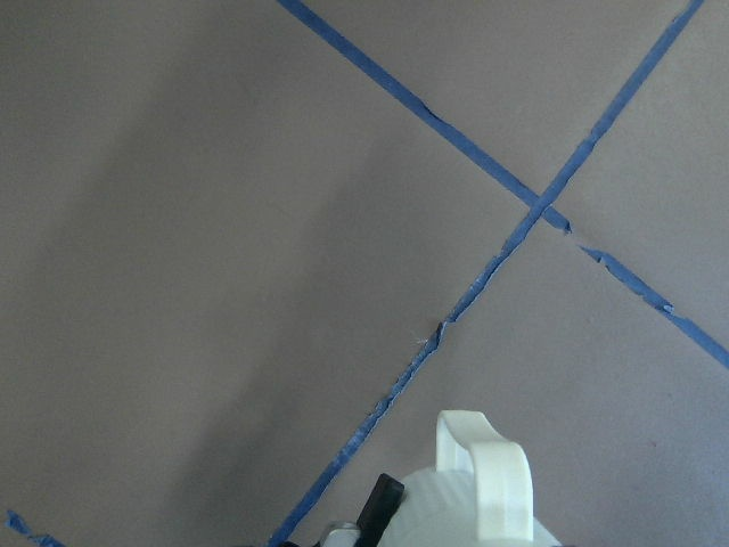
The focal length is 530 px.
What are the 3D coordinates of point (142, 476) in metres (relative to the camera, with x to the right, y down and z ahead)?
(-0.154, 0.139, 0.368)

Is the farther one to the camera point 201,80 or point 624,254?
point 624,254

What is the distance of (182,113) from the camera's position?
35.3cm

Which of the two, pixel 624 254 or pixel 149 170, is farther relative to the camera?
pixel 624 254

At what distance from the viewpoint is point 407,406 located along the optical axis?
0.377m

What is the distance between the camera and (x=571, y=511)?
15.40 inches

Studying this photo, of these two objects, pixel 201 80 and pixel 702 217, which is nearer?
pixel 201 80

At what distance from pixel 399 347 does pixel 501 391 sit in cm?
8.1

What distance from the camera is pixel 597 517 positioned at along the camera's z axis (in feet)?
1.289

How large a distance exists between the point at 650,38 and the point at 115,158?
0.378 meters

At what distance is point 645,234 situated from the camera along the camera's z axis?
1.247 feet

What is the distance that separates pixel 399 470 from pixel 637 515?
184 mm

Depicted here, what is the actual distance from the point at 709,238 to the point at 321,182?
0.283m

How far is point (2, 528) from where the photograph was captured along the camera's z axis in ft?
1.191

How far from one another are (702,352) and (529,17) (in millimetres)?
272

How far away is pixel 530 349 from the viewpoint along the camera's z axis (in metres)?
0.380

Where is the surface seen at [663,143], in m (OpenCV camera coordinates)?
(0.212, -0.095, 0.376)

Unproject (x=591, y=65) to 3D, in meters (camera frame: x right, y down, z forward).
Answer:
(0.158, -0.147, 0.369)

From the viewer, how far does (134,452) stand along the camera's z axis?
366 mm

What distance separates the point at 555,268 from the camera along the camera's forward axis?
1.238 feet

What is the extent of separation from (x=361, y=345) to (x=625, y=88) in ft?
0.851
